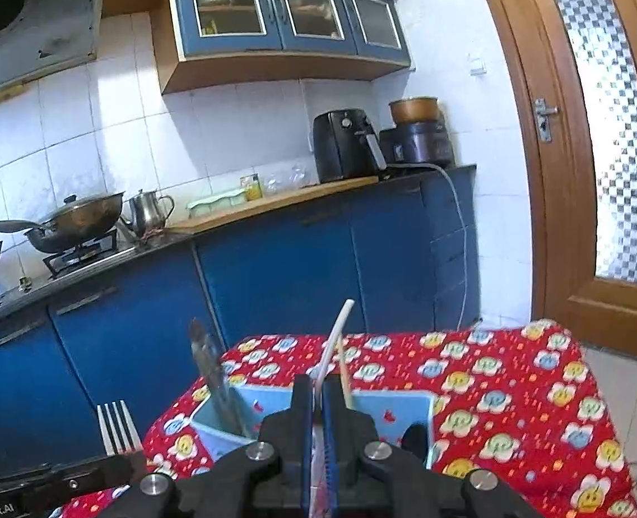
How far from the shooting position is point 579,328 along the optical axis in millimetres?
1158

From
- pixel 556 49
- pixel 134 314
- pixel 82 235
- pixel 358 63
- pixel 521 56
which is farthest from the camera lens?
pixel 358 63

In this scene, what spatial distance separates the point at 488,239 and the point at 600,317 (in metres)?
0.643

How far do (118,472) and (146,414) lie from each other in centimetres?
70.0

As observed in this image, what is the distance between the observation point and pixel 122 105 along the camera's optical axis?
1.039 m

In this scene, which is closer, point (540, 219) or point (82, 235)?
point (82, 235)

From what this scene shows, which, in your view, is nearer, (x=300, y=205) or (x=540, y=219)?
(x=300, y=205)

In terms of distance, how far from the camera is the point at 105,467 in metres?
0.141

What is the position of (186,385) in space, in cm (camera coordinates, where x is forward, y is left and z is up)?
(77.6, 33.4, -31.3)

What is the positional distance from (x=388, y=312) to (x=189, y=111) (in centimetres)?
107.3

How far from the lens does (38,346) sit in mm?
555

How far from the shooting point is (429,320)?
1.346 metres

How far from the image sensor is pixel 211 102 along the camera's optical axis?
124.1 cm

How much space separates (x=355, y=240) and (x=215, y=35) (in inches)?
32.56

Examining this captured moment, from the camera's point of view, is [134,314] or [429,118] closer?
[134,314]

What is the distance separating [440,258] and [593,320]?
29.39 inches

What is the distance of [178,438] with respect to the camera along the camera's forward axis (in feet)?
1.222

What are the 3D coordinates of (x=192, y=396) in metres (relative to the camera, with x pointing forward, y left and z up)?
(0.455, 0.188, -0.200)

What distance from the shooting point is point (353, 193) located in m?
1.038

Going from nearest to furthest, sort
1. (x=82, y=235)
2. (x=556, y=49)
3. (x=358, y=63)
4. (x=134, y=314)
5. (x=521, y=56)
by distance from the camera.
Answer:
(x=134, y=314), (x=82, y=235), (x=556, y=49), (x=521, y=56), (x=358, y=63)

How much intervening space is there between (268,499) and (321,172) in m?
1.364

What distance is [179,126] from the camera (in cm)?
118.0

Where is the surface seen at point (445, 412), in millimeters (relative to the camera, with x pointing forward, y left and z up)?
(332, -141, -165)
